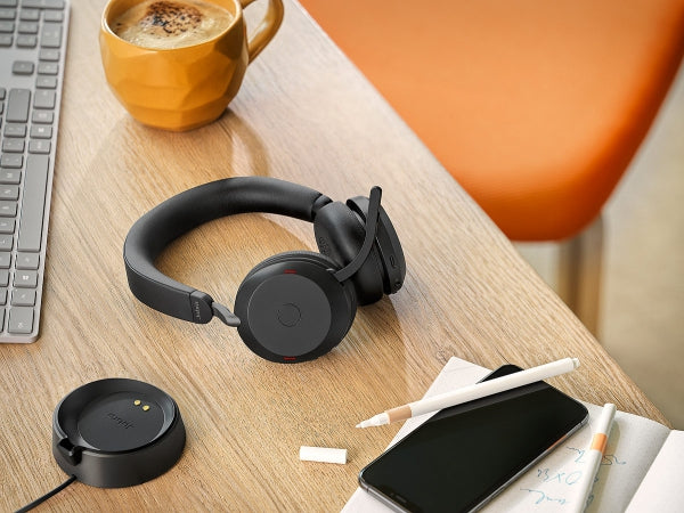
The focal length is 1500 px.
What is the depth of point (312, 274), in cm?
94.4
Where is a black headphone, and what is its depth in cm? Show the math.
Position in the image: (281, 282)
Edges: (123, 254), (404, 275)
Apparent size = √((404 - 123)² + (275 - 254)²) = 282 px
Real size ≈ 18.2 cm
Depth = focal length · real size / apparent size = 1500 · 18.2 / 282 = 96.8 cm
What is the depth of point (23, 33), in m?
1.220
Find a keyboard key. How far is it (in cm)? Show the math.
Position in the image: (33, 203)
Edges: (27, 250), (38, 155)
Apparent size = √((38 - 27)² + (250 - 155)²) = 96 px
Real size ≈ 6.8 cm
Depth = focal length · real size / apparent size = 1500 · 6.8 / 96 = 106.2 cm
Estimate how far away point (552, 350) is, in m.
0.973
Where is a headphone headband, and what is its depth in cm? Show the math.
Position in the image: (196, 216)
Edges: (130, 286), (287, 181)
Apparent size = √((287 - 130)² + (286 - 181)²) = 189 px
Real size ≈ 13.2 cm
Depth = focal length · real size / apparent size = 1500 · 13.2 / 189 = 104.8 cm
